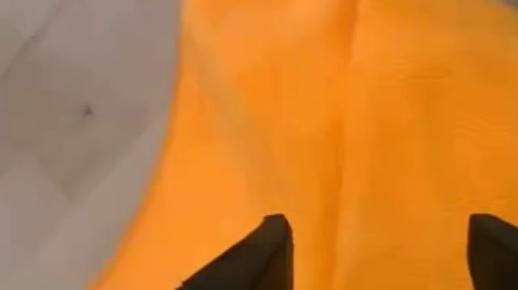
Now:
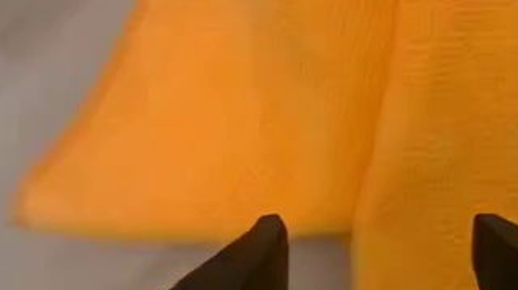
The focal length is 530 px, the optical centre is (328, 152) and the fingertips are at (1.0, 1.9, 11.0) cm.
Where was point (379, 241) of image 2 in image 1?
out of view
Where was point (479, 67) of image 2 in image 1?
[406, 179]
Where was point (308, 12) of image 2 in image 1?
[278, 148]
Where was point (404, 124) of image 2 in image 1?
[357, 225]
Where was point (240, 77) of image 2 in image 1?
[236, 200]
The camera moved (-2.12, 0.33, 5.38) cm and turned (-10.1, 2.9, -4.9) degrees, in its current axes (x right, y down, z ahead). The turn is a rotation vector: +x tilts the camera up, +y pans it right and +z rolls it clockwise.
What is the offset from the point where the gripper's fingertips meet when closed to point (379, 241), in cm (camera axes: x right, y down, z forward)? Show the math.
Match in image 1: out of view, so can't triangulate
Depth ≈ 14.2 cm
Right of the camera = (x − centre x) × depth ÷ focal length = (379 − 328) × 14.2 ÷ 530 = 1.4 cm
Down from the camera = (y − centre y) × depth ÷ focal length = (241 − 152) × 14.2 ÷ 530 = 2.4 cm
From the fingertips = (right, down, depth) − fingertips = (1.4, 2.4, 14.2) − (1.0, 1.9, 11.0) = (0.4, 0.5, 3.2) cm
Between the fingers? no
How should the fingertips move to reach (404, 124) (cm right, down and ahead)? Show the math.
Match in image 1: (357, 225)
Lens distortion: small
With the camera's turn undone = (357, 225) rotated by (10.1, -2.9, 4.9) degrees = (328, 132)
Parallax in x = 328 − 404 = -76 px
Pixels from centre = 328 − 328 = 0 px
Depth = (focal length × move right − pixels from centre × move ahead) ÷ parallax = (530 × (-2.12) − 0 × 5.38) ÷ (-76) = (-1123.6 − 0) ÷ (-76) = -1123.6 ÷ (-76) = 14.8 cm
Right of the camera = (x − centre x) × depth ÷ focal length = (404 − 328) × 14.8 ÷ 530 = 2.1 cm
Down from the camera = (y − centre y) × depth ÷ focal length = (124 − 152) × 14.8 ÷ 530 = -0.8 cm
From the fingertips = (right, down, depth) − fingertips = (2.1, -0.8, 14.8) − (1.0, 1.9, 11.0) = (1.1, -2.7, 3.8) cm
Between the fingers? no
